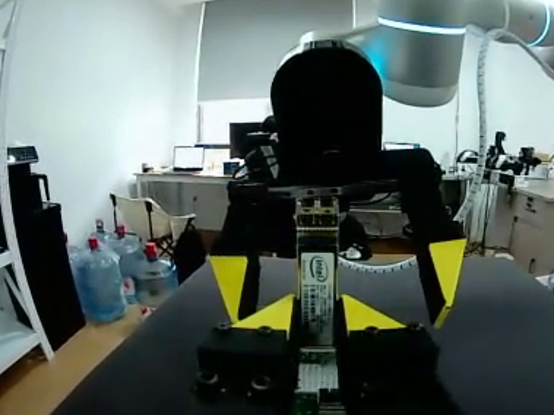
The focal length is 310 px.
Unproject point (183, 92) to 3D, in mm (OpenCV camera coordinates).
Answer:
(-1061, -1232, 3118)

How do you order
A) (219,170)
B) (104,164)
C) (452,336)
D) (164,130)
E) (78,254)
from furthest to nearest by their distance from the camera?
(164,130) > (219,170) > (104,164) > (78,254) > (452,336)

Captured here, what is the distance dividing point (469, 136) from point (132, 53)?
3309 millimetres

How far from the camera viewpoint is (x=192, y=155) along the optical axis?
2.75 metres

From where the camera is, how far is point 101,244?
1662 millimetres

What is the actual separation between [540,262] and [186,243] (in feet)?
7.85

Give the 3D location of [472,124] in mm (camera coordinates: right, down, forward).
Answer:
(1921, -798, 2511)

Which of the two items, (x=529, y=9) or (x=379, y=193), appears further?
(x=529, y=9)

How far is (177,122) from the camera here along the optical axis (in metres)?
3.19

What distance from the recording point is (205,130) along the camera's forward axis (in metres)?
3.17

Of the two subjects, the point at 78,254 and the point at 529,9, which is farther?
the point at 78,254

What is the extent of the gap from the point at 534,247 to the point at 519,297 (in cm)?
157.2

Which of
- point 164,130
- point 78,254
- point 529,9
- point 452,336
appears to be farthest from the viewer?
point 164,130

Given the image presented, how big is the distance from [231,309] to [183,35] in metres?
3.63

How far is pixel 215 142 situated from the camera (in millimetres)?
3177

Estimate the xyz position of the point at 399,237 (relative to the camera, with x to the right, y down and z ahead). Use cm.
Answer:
(115.6, 30.0, 275.0)

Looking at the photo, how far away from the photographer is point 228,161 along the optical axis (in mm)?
2756

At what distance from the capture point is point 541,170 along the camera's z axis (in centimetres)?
204.0

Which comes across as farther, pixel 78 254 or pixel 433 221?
pixel 78 254

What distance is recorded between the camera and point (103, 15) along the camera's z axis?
1.82 m

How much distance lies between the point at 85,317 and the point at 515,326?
196.6 centimetres

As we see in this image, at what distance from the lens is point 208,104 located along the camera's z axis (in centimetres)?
310.4

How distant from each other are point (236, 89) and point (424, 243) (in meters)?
3.16
